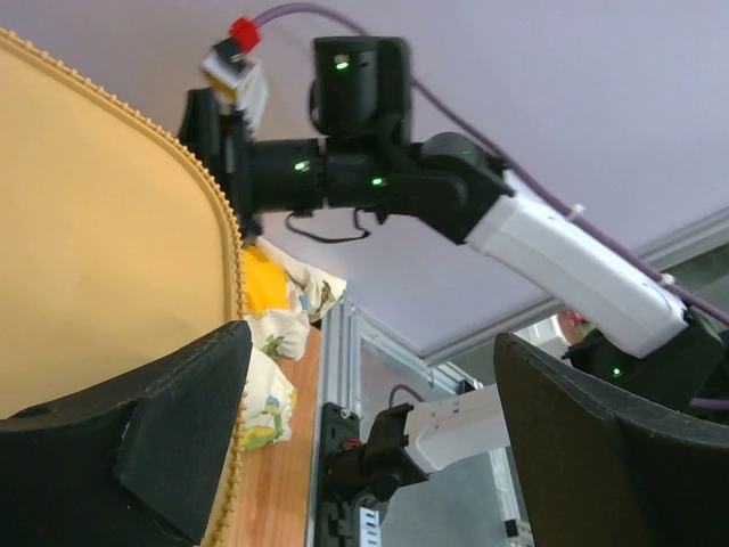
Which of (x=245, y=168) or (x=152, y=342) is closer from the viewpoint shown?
(x=152, y=342)

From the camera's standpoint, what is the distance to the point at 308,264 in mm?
713

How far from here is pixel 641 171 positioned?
610mm

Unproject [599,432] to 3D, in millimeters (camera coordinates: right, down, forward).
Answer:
(40, 27, 77)

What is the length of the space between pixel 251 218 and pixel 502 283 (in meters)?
0.559

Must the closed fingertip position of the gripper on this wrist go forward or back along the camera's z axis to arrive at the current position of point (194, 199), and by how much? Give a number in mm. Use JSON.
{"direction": "forward", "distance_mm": 45}

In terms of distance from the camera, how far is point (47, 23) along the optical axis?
1.508ft

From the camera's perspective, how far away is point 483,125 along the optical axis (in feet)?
1.819

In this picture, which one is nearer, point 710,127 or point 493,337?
point 710,127

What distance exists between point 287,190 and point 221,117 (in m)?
0.066

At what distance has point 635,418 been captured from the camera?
0.074m

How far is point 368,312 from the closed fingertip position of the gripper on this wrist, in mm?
687

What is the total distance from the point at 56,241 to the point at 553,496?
0.159 meters

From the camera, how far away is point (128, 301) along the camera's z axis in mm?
150

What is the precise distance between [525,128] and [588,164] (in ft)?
0.373

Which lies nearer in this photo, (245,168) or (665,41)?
(245,168)

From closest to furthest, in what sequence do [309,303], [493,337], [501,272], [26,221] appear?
[26,221], [309,303], [501,272], [493,337]

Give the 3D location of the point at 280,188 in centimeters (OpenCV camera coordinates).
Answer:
(-6.7, -6.6, 32.9)

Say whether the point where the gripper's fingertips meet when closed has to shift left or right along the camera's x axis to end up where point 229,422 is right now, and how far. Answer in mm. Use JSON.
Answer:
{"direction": "left", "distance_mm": 40}

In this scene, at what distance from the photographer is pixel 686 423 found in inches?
2.84

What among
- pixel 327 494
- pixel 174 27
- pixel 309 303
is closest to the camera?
pixel 174 27

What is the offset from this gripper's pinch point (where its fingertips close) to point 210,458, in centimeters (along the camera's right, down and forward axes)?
(-4.1, 2.8, -3.6)

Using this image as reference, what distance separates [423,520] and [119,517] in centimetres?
70.6

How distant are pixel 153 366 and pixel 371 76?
10.23 inches

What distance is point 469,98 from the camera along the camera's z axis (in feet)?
1.733

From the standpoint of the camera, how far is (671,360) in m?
0.336

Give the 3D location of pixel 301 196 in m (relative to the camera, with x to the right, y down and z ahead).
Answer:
(-0.053, -0.061, 0.334)
